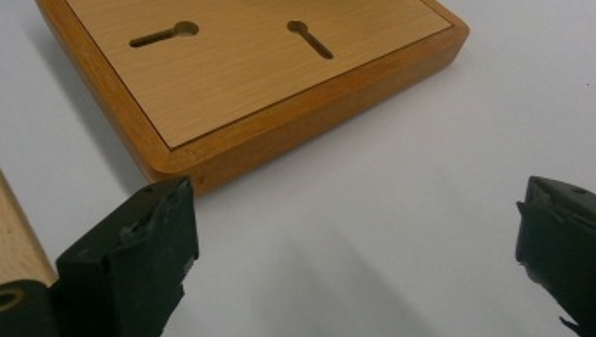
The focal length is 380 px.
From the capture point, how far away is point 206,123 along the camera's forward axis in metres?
0.140

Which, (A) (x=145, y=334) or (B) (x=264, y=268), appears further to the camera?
(B) (x=264, y=268)

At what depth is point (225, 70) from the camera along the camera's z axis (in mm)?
155

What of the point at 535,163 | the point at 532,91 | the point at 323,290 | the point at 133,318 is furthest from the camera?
the point at 532,91

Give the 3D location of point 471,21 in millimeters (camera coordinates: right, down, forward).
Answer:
(109, -92, 231)

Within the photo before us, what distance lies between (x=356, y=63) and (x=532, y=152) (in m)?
0.097

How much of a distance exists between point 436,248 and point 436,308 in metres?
0.023

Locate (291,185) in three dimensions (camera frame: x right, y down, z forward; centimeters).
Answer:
(-0.2, 0.7, 15.4)

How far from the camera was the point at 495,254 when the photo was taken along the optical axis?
14.7 centimetres

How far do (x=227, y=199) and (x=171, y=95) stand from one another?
0.044 metres

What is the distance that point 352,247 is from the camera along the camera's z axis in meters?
0.142

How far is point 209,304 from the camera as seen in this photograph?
0.127m

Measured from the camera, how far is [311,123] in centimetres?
15.4

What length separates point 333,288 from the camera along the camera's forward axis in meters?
0.133

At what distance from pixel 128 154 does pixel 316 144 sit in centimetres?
7.6

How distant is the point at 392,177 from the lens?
0.161m

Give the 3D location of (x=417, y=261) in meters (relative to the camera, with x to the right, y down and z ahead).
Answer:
(0.046, 0.035, 0.142)

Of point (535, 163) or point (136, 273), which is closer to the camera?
point (136, 273)

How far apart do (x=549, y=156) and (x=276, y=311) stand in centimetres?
15.0

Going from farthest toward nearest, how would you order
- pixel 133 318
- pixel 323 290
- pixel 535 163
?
pixel 535 163 > pixel 323 290 > pixel 133 318

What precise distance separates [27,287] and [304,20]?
0.152 metres

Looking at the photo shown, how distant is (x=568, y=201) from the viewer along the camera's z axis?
0.237ft

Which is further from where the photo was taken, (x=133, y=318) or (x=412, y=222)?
(x=412, y=222)
